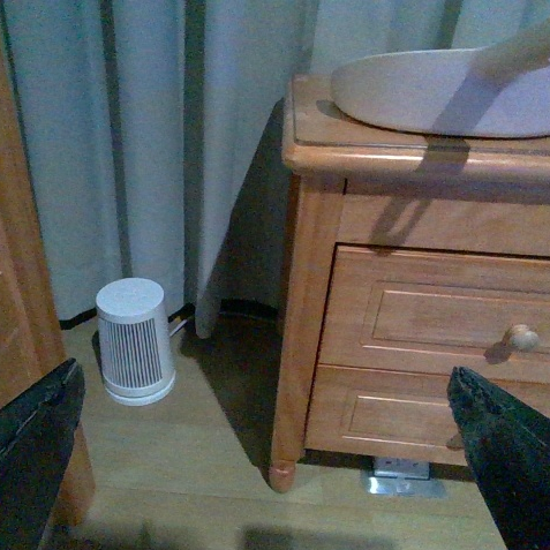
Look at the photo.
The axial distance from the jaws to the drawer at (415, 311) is 0.301 m.
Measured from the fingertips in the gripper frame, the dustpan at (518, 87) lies 0.224 m to the right, 0.023 m up and 0.311 m forward.
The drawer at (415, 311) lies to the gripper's right.
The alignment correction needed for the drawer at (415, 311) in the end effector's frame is 0.181 m to the right and 0.182 m down.
